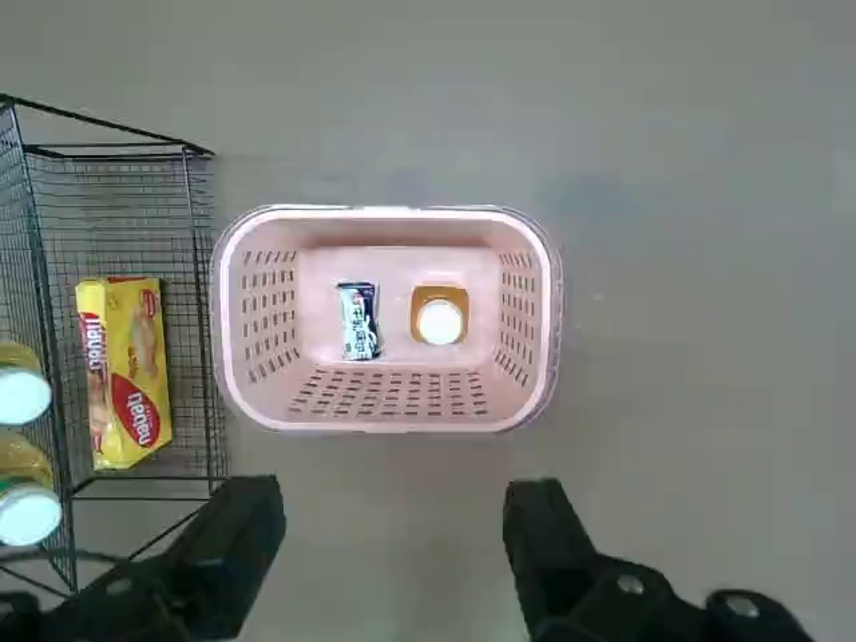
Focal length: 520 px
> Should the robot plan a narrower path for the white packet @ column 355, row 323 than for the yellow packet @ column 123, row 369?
yes
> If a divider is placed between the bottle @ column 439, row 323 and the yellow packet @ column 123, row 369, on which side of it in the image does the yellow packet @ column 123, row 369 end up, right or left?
left
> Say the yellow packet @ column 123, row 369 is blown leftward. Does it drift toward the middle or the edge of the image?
the edge
